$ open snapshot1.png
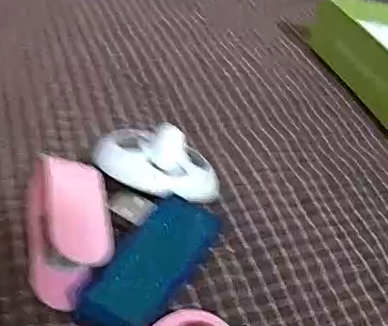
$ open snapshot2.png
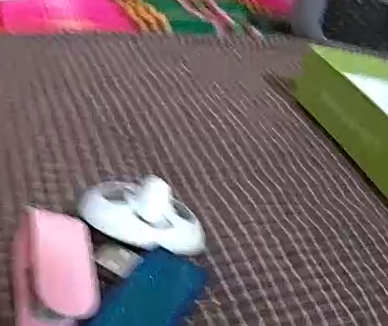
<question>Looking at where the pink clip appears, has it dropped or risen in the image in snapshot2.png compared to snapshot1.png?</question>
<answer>Dropped</answer>
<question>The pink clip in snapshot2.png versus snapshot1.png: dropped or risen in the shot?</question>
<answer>Dropped</answer>
